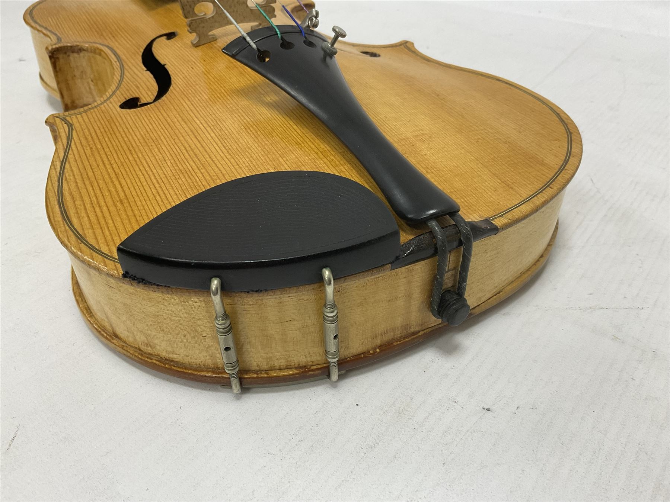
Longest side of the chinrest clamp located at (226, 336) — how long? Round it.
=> 2 inches
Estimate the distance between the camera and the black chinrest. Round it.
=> 12 inches
